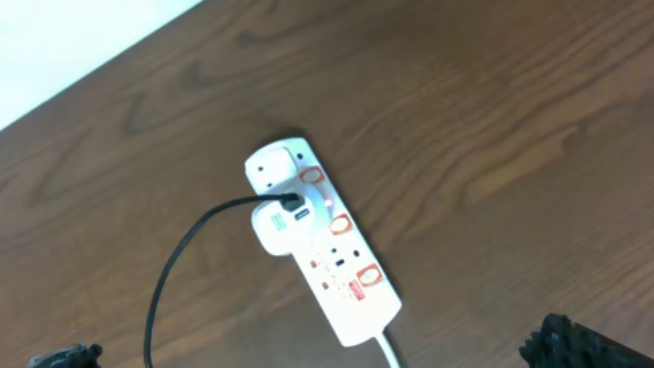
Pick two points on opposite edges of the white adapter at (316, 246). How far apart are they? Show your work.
Actual size ≈ 20.7 cm
Endpoints: (259, 149), (370, 338)
Apparent size = √((370 - 259)² + (338 - 149)²) = 219 px
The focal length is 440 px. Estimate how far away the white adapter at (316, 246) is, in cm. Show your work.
Depth = focal length × actual size / apparent size = 440 × 20.7 / 219 = 41.6 cm
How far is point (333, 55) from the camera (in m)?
0.462
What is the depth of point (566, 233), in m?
0.398
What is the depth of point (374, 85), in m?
0.455
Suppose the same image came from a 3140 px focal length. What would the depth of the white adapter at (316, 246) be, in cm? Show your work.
Depth = focal length × actual size / apparent size = 3140 × 20.7 / 219 = 296.8 cm
